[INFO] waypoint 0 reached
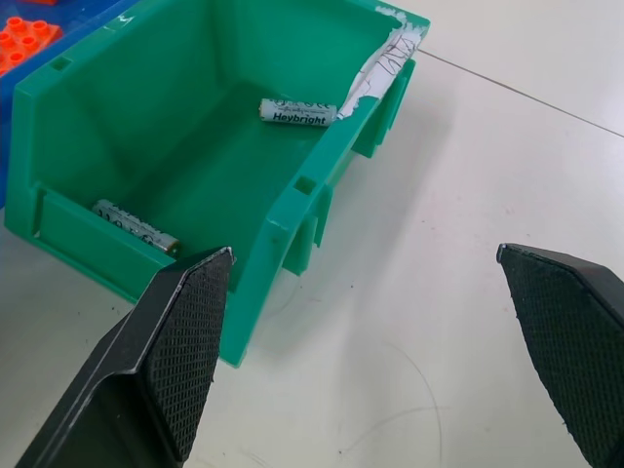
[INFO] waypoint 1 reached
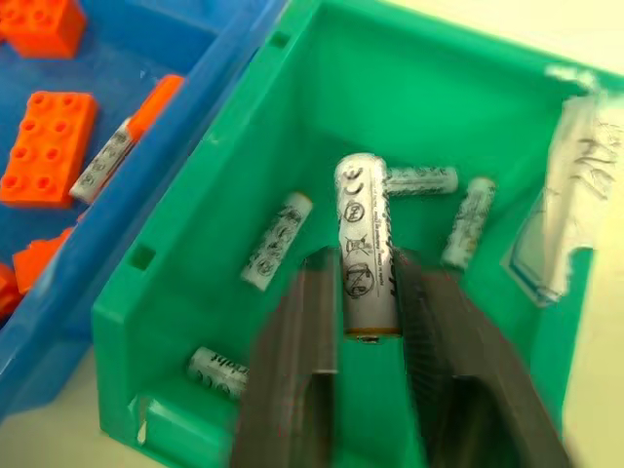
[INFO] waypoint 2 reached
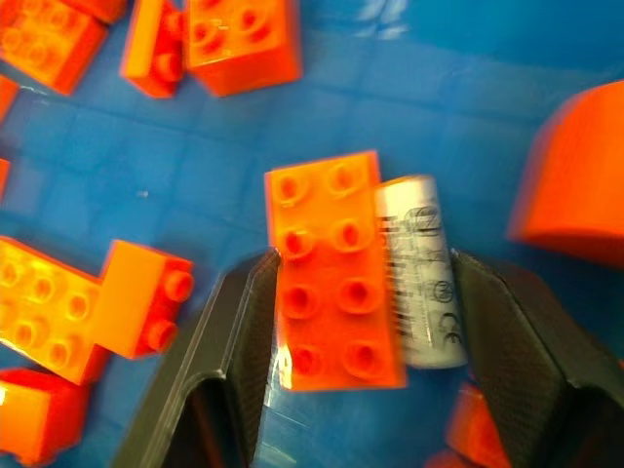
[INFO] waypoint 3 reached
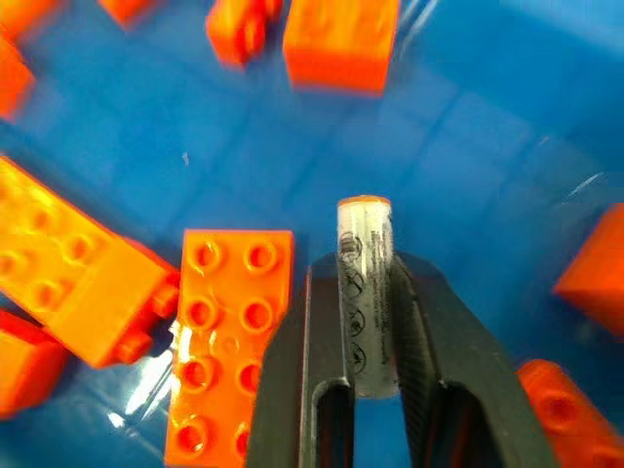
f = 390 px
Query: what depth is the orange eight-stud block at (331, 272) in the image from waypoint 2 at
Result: 10.6 cm
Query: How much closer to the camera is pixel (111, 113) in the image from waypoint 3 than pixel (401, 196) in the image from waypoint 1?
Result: 5.6 cm
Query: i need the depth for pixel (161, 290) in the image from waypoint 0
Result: 7.2 cm
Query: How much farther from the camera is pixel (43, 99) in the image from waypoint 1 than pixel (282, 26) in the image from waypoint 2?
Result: 8.2 cm
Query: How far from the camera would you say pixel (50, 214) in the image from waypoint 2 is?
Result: 15.3 cm
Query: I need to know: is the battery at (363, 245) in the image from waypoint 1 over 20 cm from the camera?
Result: no
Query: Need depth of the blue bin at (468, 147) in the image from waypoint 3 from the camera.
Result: 12.8 cm
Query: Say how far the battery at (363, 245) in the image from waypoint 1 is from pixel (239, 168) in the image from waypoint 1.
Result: 5.7 cm
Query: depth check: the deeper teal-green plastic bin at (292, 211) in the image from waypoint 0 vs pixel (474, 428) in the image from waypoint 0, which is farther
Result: pixel (474, 428) in the image from waypoint 0
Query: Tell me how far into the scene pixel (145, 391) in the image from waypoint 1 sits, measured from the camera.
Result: 12.0 cm
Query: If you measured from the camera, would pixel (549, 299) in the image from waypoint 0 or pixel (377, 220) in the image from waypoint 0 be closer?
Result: pixel (549, 299) in the image from waypoint 0
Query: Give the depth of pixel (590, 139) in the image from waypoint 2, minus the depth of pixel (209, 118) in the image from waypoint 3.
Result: -5.7 cm
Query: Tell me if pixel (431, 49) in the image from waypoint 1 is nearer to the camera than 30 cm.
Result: yes
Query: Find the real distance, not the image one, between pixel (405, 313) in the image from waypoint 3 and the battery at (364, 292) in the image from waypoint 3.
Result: 1.5 cm
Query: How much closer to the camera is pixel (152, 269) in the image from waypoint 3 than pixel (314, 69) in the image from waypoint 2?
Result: 2.5 cm
